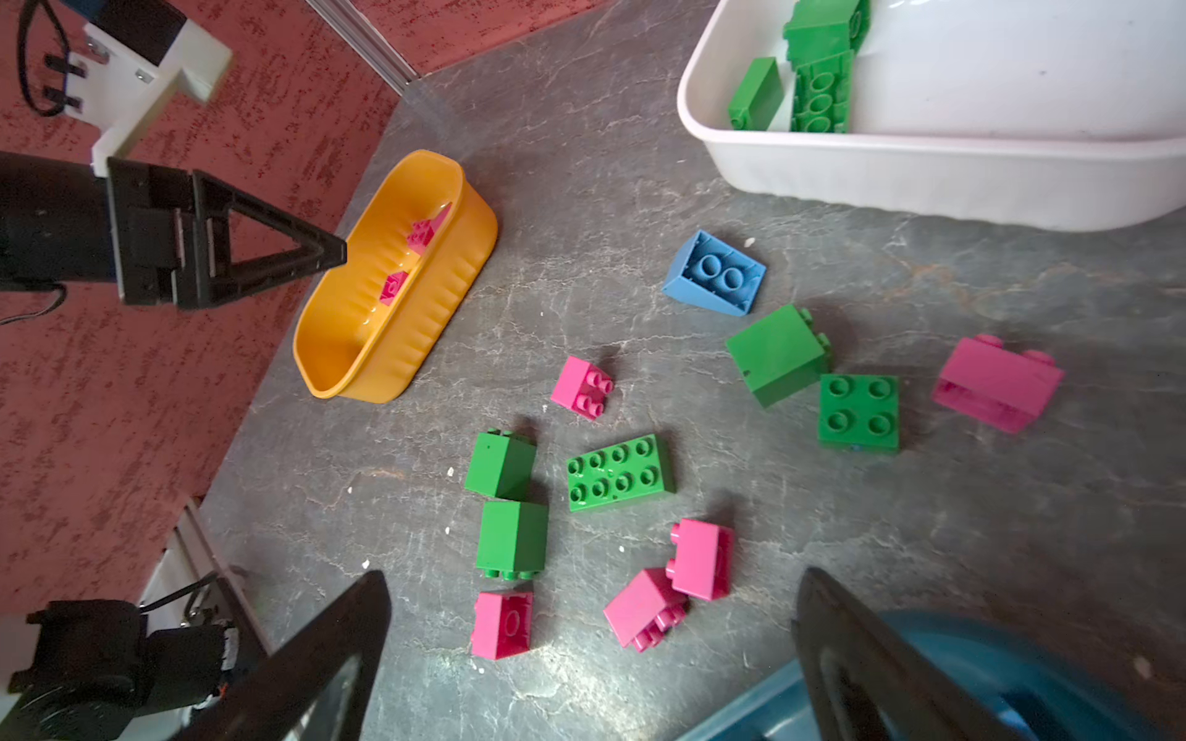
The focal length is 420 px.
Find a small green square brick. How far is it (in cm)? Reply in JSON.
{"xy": [780, 356], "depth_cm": 21.1}
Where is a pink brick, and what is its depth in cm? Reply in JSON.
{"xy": [998, 384], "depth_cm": 16.4}
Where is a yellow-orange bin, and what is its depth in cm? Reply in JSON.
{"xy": [343, 317], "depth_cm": 48.5}
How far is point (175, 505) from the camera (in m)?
0.62
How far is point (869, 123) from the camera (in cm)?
25.6
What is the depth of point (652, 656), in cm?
22.5
